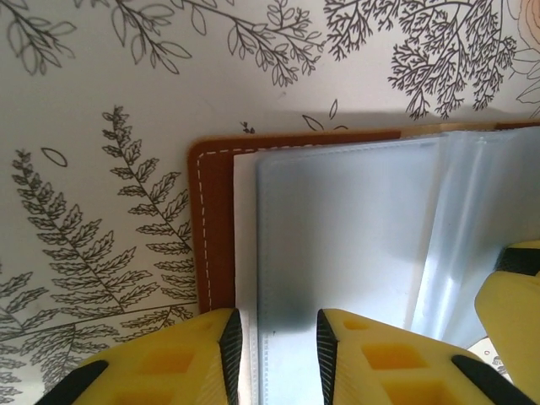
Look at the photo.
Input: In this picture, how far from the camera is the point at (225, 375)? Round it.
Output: Depth: 7 centimetres.
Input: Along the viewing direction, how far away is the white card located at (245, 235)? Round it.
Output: The camera is 9 centimetres from the white card located at (245, 235).
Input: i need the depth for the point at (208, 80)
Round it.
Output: About 7 centimetres from the camera.
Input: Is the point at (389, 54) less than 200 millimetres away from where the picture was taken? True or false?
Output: true
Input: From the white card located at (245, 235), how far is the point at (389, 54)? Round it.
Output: 6 centimetres or so.
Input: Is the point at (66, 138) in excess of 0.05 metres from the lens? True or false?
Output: true
